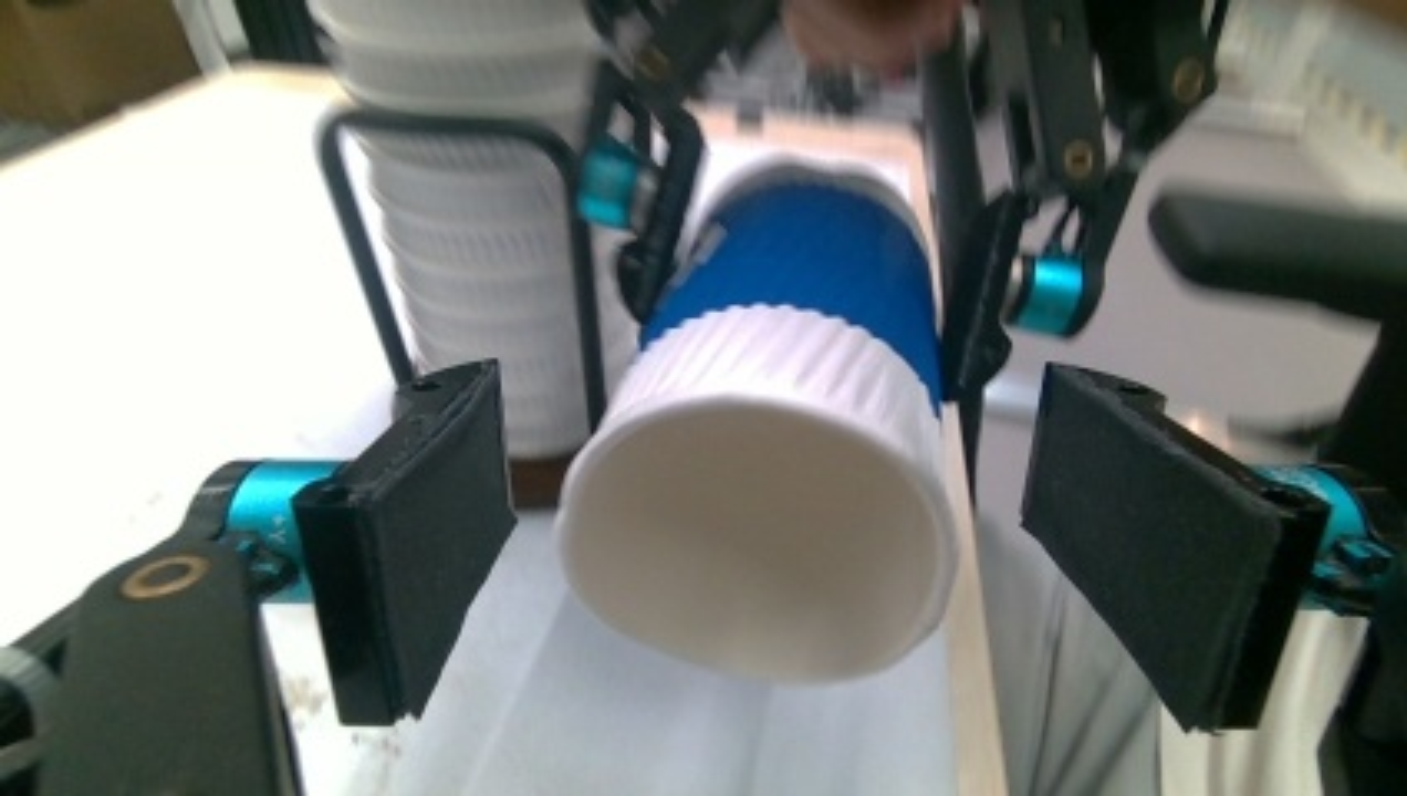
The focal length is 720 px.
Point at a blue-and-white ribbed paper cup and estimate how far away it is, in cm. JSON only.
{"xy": [758, 542], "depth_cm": 11.1}
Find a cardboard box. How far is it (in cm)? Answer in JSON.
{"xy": [94, 54], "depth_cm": 193.1}
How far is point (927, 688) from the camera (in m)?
0.203
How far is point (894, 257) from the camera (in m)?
0.137
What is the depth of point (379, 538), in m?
0.070
